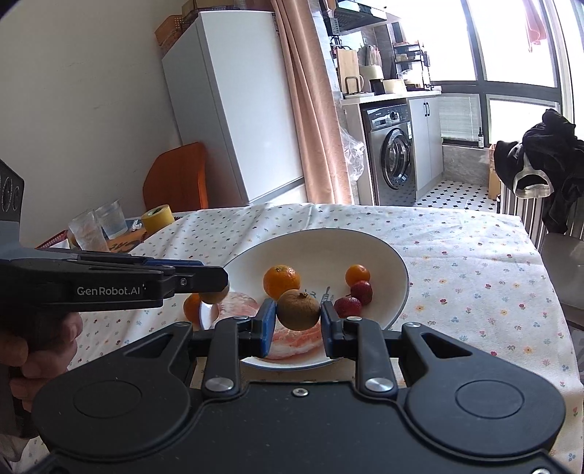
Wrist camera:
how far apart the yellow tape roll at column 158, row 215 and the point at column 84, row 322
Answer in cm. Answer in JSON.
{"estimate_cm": 32.4}

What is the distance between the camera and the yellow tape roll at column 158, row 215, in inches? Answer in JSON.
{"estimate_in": 22.8}

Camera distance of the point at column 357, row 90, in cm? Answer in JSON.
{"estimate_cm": 154.7}

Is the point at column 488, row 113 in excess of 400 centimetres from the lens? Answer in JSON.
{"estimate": false}

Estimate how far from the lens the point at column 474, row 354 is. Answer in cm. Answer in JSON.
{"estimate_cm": 6.2}

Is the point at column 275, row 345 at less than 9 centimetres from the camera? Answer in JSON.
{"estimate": false}

